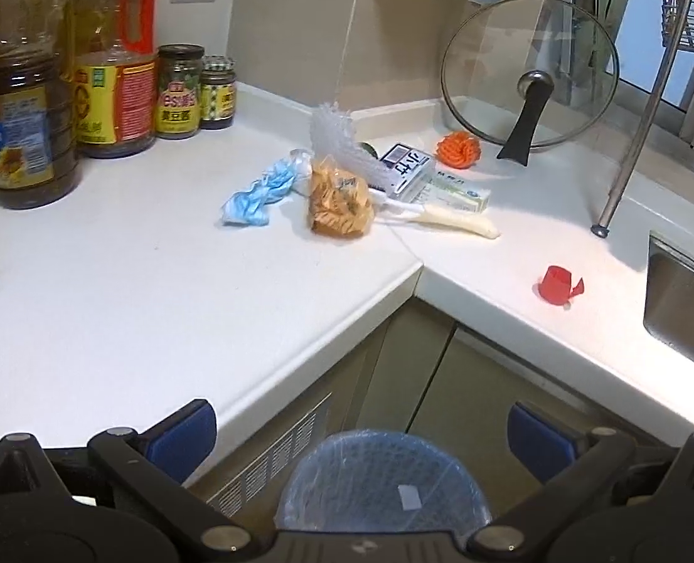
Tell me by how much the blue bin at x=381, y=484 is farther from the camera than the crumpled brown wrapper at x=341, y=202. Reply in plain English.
The depth of the blue bin at x=381, y=484 minus the depth of the crumpled brown wrapper at x=341, y=202 comes out to 16.1cm.
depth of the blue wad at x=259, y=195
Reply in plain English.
The camera's distance to the blue wad at x=259, y=195 comes out to 43.7cm.
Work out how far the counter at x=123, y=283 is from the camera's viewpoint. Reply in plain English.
As far as I can tell, the counter at x=123, y=283 is 35.0cm from the camera.
